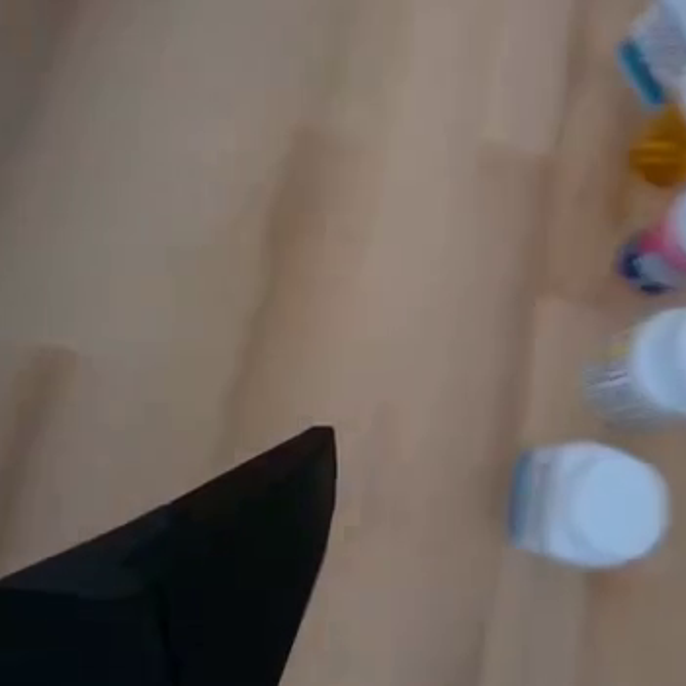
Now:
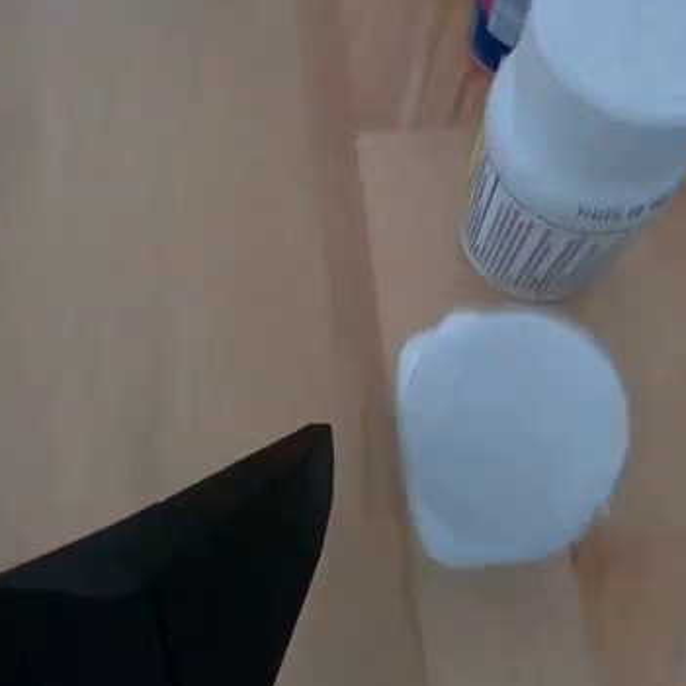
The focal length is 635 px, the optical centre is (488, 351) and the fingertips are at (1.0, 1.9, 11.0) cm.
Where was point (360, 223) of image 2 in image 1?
[528, 353]
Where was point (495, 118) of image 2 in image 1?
[637, 351]
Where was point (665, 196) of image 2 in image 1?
out of view
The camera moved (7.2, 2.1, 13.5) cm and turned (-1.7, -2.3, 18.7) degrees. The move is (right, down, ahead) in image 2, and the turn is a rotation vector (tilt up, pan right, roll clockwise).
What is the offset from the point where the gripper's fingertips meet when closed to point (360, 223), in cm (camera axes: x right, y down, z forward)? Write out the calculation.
Same point in image 1: (528, 353)
Lens distortion: small
Corrected for the turn = (528, 353) rotated by (1.7, 2.3, -18.7) degrees = (549, 317)
Parallax in x = 549 − 360 = 189 px
Pixels from centre = 549 − 488 = 61 px
Depth = (focal length × move right − pixels from centre × move ahead) ÷ parallax = (635 × 7.2 − 61 × 13.5) ÷ 189 = (4572 − 823.5) ÷ 189 = 3748.5 ÷ 189 = 19.8 cm
Right of the camera = (x − centre x) × depth ÷ focal length = (360 − 488) × 19.8 ÷ 635 = -4.0 cm
Down from the camera = (y − centre y) × depth ÷ focal length = (223 − 351) × 19.8 ÷ 635 = -4.0 cm
Offset = (right, down, depth) − fingertips = (-4.0, -4.0, 19.8) − (1.0, 1.9, 11.0) = (-5.0, -5.9, 8.8) cm
If I closed now, would that point be between the fingertips? no
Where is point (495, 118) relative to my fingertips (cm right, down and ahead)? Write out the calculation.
Same point in image 1: (637, 351)
Lens distortion: small
Corrected for the turn = (637, 351) rotated by (1.7, 2.3, -18.7) degrees = (653, 280)
Parallax in y = 280 − 118 = 162 px
Pixels from centre = 280 − 351 = -71 px
Depth = (focal length × move down − pixels from centre × move ahead) ÷ parallax = (635 × 2.1 − (-71) × 13.5) ÷ 162 = (1333.5 − (-958.5)) ÷ 162 = 2292 ÷ 162 = 14.1 cm
Right of the camera = (x − centre x) × depth ÷ focal length = (495 − 488) × 14.1 ÷ 635 = 0.2 cm
Down from the camera = (y − centre y) × depth ÷ focal length = (118 − 351) × 14.1 ÷ 635 = -5.2 cm
Offset = (right, down, depth) − fingertips = (0.2, -5.2, 14.1) − (1.0, 1.9, 11.0) = (-0.8, -7.1, 3.1) cm
If I closed now, would that point be between the fingertips? no
